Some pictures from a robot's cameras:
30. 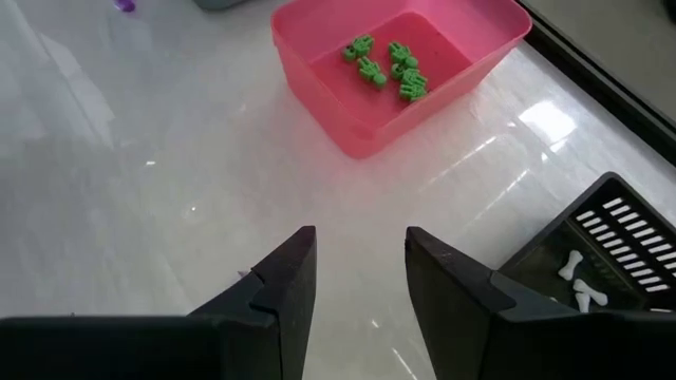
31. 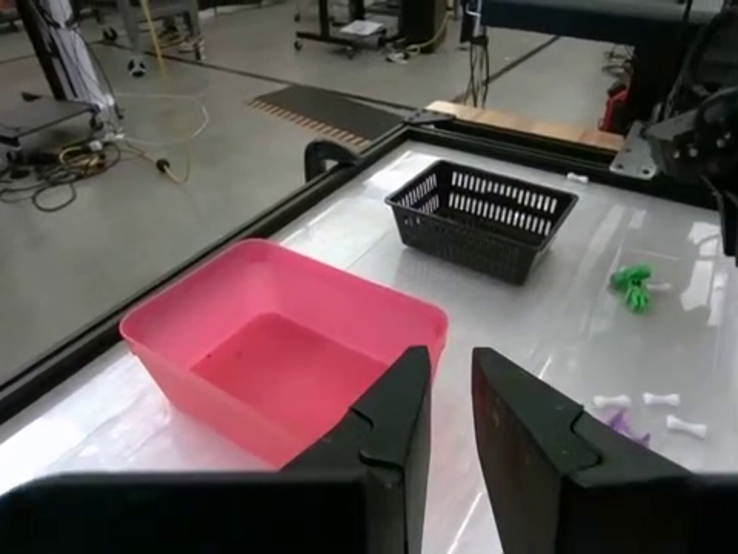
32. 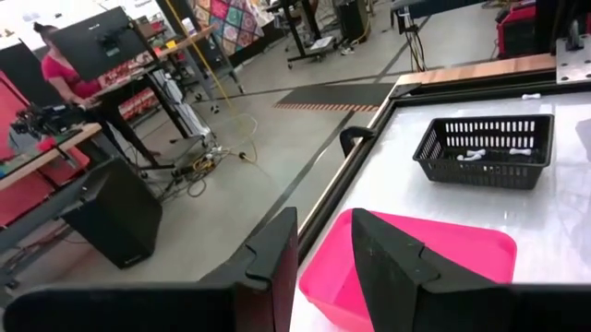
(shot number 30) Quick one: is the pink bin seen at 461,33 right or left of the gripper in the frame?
right
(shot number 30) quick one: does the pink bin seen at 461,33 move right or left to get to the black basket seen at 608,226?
right
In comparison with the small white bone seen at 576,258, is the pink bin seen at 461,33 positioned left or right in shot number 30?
left
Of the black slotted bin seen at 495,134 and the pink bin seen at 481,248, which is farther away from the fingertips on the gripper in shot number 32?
black slotted bin
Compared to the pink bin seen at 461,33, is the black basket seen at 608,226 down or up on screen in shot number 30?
down
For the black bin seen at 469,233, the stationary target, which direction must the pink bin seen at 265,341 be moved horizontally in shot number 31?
right
